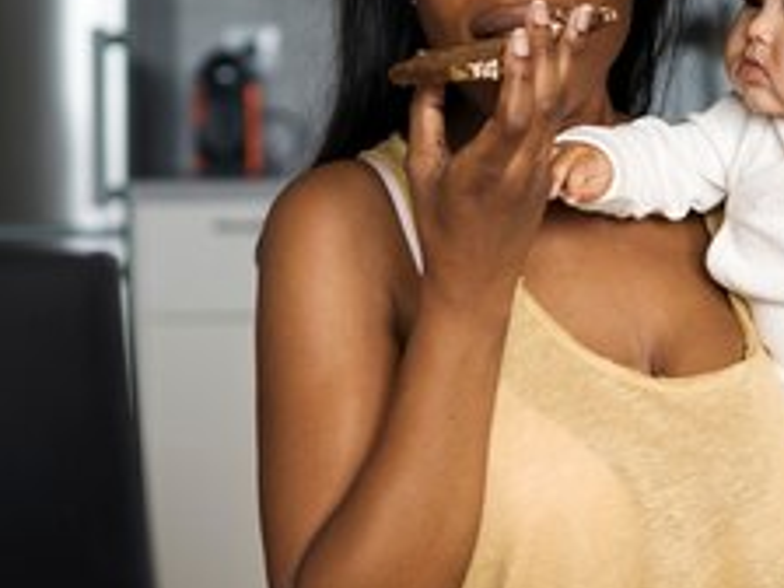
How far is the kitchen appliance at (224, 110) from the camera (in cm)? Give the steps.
Edges: (227, 45), (229, 178)
Actual size: about 28.8 cm
Size in pixels = sqrt((229 - 227)^2 + (178 - 45)^2) = 133 px
Focal length: about 2420 px
Distance from the camera = focal length * actual size / size in pixels = 2420 * 28.8 / 133 = 524.0 cm
